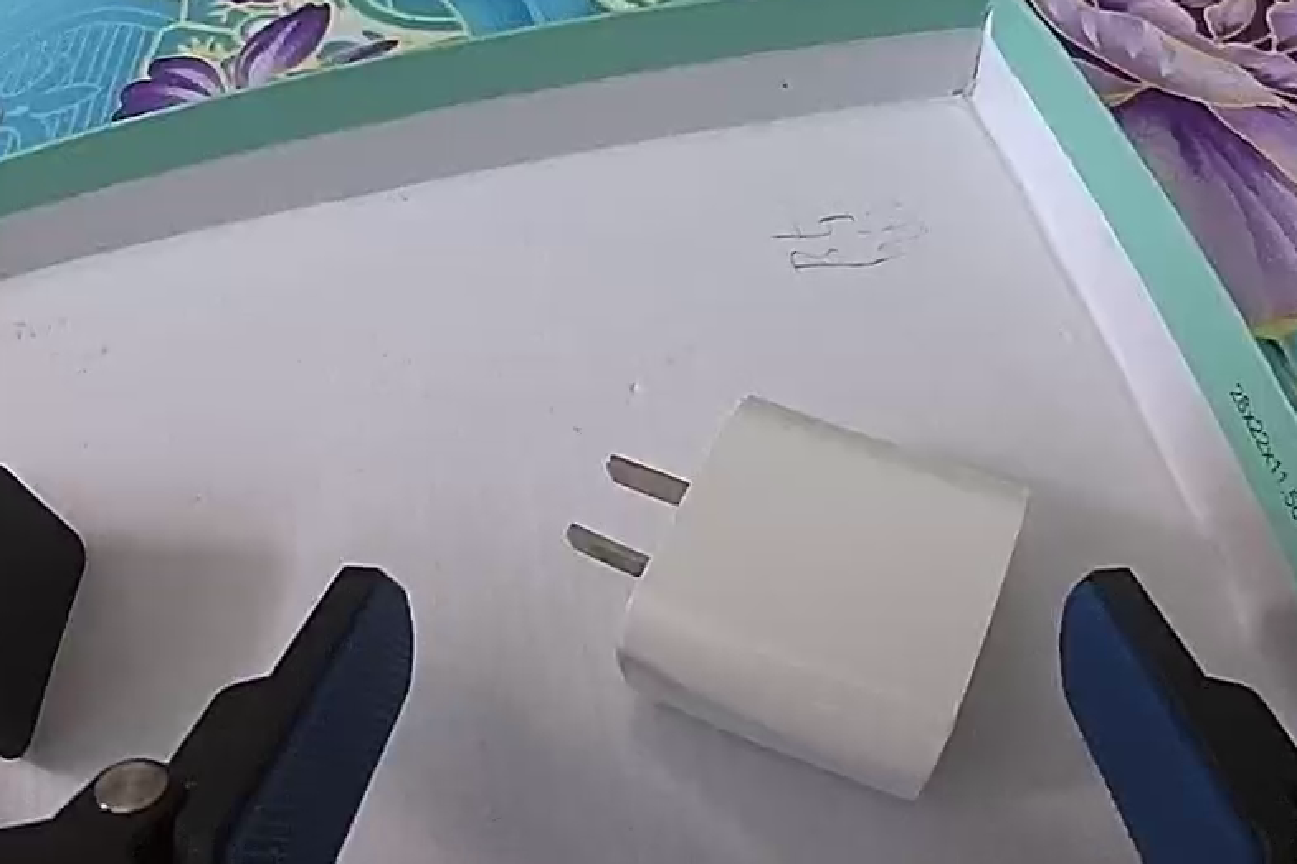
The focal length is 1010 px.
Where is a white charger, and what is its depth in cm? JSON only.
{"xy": [820, 583], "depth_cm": 12.0}
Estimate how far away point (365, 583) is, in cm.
10.4
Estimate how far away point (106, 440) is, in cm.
16.5
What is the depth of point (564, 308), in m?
0.181
